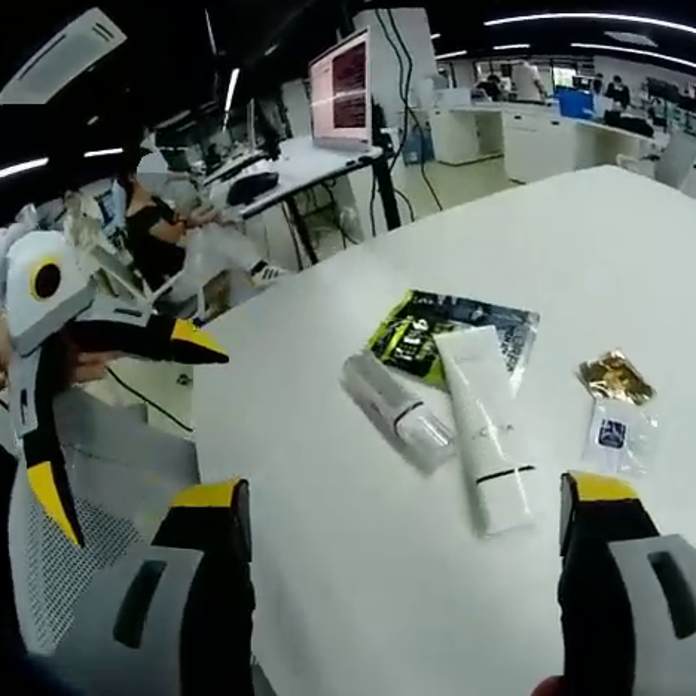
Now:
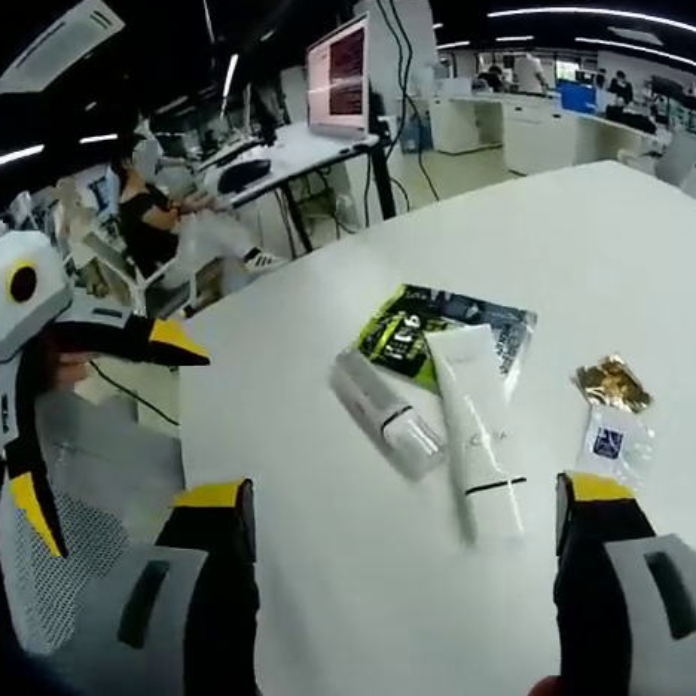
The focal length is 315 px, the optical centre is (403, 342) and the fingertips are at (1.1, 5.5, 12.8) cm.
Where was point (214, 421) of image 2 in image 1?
[227, 422]
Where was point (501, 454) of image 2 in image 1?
[508, 445]
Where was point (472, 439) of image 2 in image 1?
[481, 431]
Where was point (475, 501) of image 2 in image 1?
[485, 490]
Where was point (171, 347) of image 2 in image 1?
[192, 345]
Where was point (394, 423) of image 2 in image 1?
[406, 418]
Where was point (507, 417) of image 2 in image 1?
[514, 410]
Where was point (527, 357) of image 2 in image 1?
[531, 355]
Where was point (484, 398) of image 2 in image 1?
[491, 394]
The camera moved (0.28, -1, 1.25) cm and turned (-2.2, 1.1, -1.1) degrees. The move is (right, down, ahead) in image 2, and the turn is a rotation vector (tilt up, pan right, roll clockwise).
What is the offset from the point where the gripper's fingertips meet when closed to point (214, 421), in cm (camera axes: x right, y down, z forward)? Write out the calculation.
Match in image 1: (227, 422)
Lens distortion: too large to triangulate
Estimated depth ≈ 27.2 cm
Right of the camera ≈ -19.1 cm
Down from the camera ≈ 8.0 cm
From the fingertips = (right, down, depth) − fingertips = (-19.1, 8.0, 27.2) − (1.1, 5.5, 12.8) = (-20.2, 2.5, 14.4) cm
Would the fingertips close on that exact spot? no
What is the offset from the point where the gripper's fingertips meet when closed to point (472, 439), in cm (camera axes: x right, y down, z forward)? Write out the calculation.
Match in image 1: (481, 431)
Lens distortion: small
Corrected for the turn = (481, 431) rotated by (2.2, -1.1, 1.1) degrees = (472, 419)
Shift in y = 419 − 439 = -20 px
Pixels from centre = 419 − 342 = 77 px
Depth = (focal length × move down − pixels from centre × move ahead) / shift = (315 × (-1) − 77 × 1.25) / (-20) = (-315 − 96.25) / (-20) = -411.25 / (-20) = 20.6 cm
Right of the camera ≈ 4.8 cm
Down from the camera ≈ 6.7 cm
From the fingertips = (right, down, depth) − fingertips = (4.8, 6.7, 20.6) − (1.1, 5.5, 12.8) = (3.7, 1.2, 7.8) cm
Would the fingertips close on that exact spot? no
